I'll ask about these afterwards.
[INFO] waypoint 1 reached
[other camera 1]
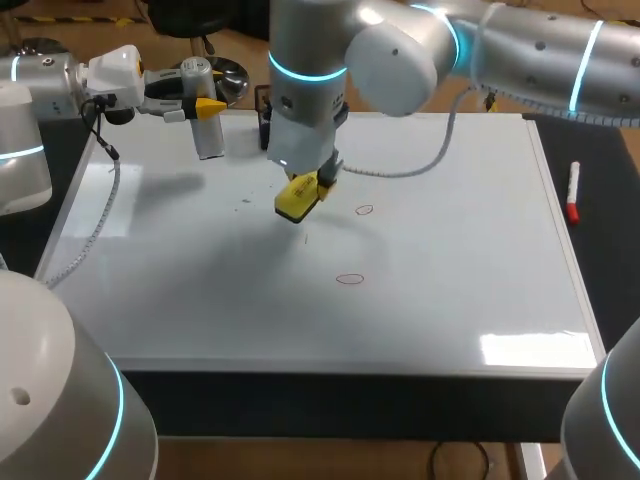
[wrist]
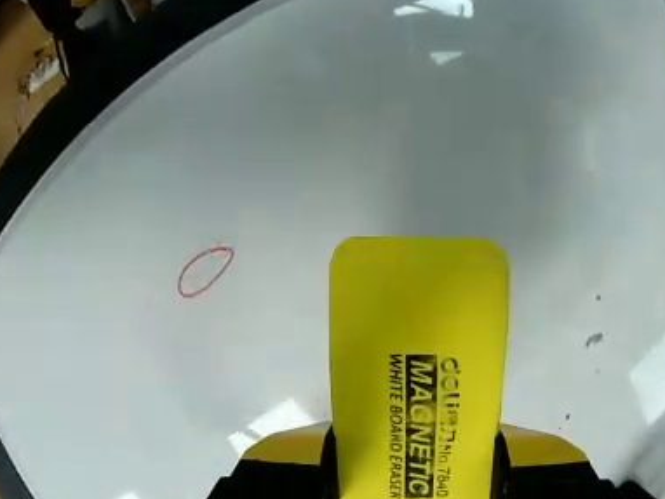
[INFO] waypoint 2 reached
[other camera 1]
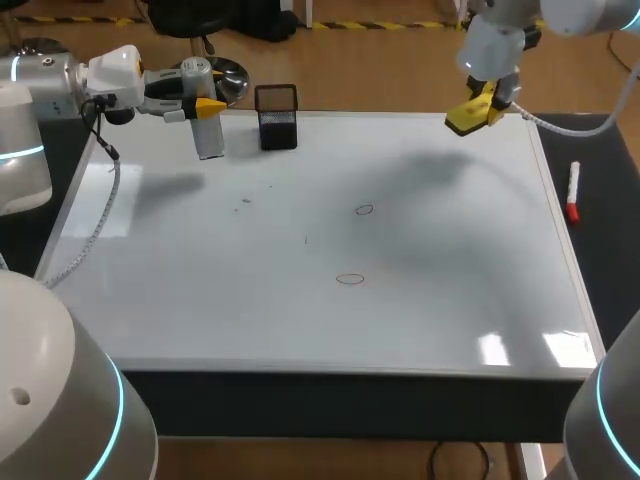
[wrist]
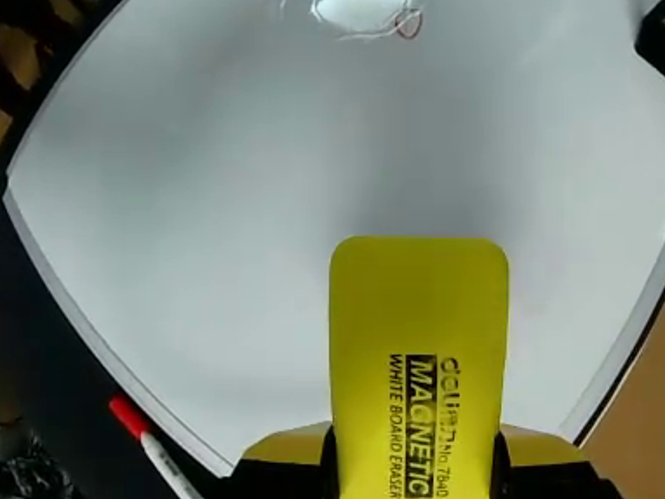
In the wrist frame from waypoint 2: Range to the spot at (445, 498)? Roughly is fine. about 78mm
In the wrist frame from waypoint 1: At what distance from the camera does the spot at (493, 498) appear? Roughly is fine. about 74mm
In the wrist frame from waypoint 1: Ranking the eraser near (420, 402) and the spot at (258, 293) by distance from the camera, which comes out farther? the spot at (258, 293)
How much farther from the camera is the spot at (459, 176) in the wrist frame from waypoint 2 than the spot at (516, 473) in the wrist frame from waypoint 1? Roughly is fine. 155mm
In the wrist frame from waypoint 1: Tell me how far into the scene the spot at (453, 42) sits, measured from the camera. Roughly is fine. about 211mm
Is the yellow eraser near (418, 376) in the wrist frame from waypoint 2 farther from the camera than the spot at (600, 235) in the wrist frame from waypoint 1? no
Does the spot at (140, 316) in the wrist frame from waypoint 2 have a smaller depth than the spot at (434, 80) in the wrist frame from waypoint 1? no
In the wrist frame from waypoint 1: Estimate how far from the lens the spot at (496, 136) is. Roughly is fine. about 203mm
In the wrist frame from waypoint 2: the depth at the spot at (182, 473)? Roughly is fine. about 226mm
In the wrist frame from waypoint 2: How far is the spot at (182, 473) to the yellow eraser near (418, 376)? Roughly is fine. about 244mm
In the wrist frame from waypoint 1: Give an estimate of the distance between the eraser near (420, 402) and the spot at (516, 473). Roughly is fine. about 30mm
